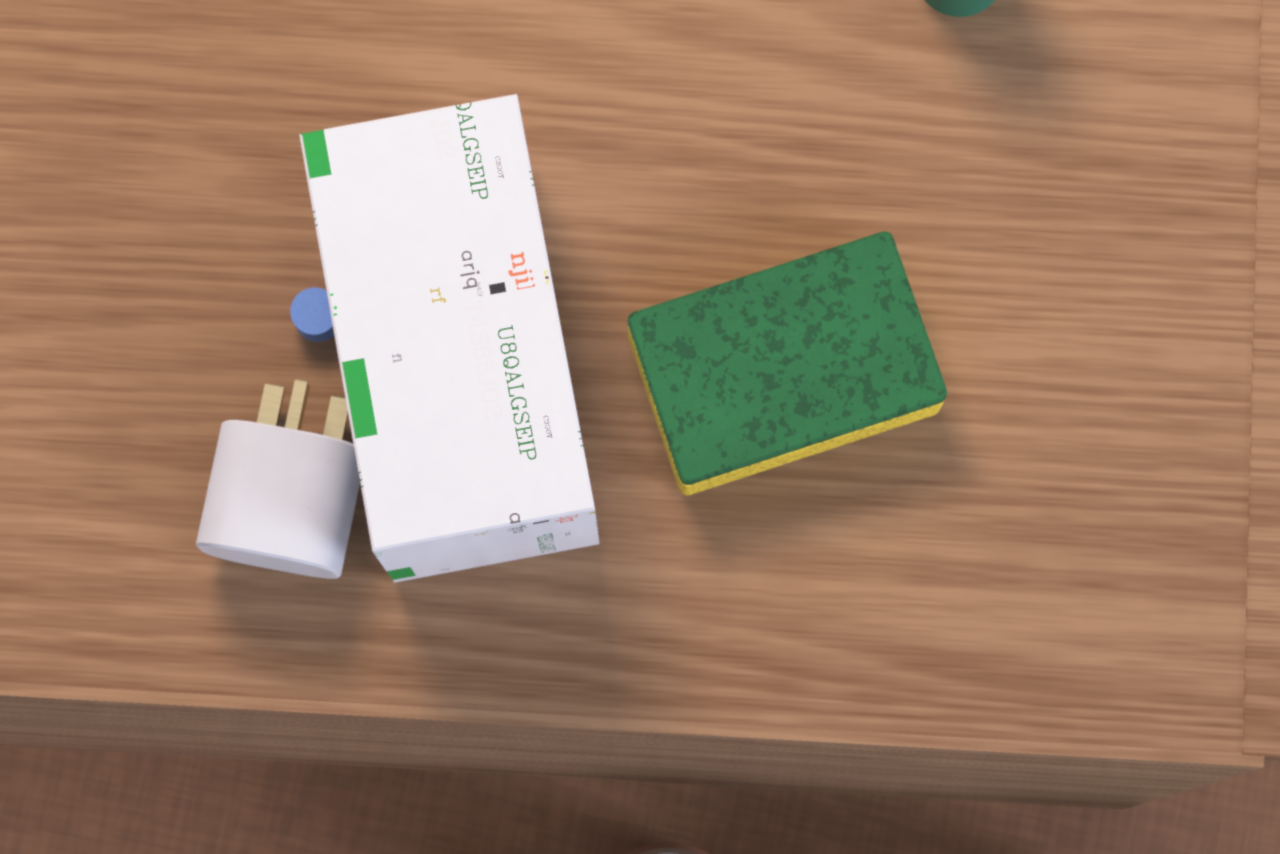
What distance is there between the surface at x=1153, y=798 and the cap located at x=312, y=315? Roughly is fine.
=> It comes to 406 millimeters.
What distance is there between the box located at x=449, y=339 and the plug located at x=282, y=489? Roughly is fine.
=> It comes to 79 millimeters.
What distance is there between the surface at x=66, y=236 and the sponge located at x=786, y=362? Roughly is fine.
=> It comes to 244 millimeters.
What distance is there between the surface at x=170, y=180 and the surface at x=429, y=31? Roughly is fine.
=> It comes to 100 millimeters.
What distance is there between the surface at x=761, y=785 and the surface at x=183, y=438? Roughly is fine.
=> It comes to 355 millimeters.
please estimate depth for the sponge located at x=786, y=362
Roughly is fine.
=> 993 millimeters or so.
